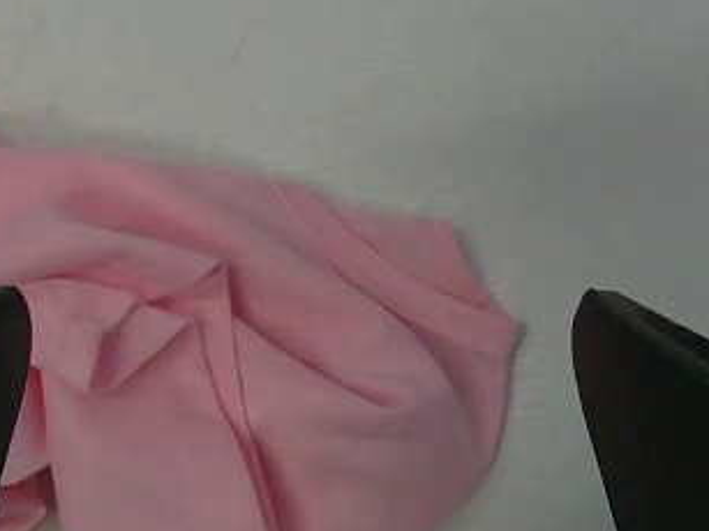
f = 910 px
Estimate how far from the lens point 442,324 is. Looks like 31.4 cm.
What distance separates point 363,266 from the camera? Close to 32.1 cm.
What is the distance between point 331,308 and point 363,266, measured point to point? It's about 2.6 cm.
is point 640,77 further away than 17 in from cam no
